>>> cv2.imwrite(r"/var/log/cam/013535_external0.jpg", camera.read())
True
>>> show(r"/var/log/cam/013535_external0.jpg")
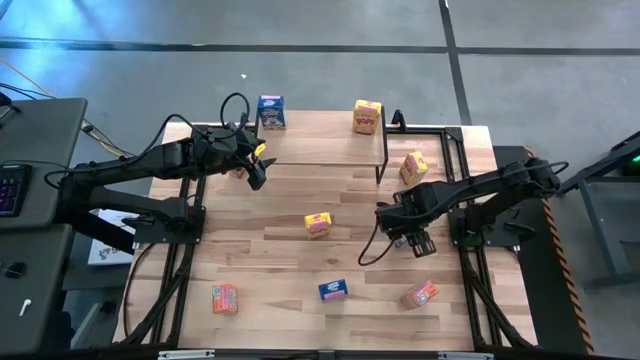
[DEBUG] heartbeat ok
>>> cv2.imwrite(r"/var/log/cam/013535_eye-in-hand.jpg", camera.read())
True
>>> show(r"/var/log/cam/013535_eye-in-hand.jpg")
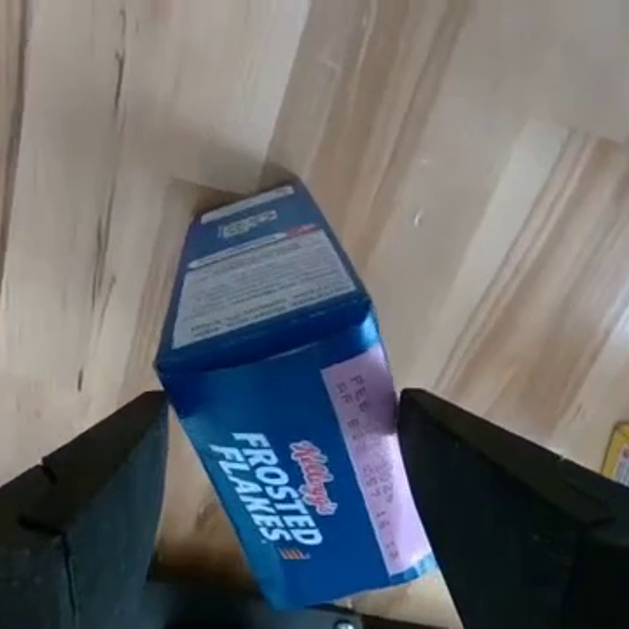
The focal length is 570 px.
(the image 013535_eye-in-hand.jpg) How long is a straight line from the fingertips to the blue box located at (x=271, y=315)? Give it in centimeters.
approximately 2.0 centimeters
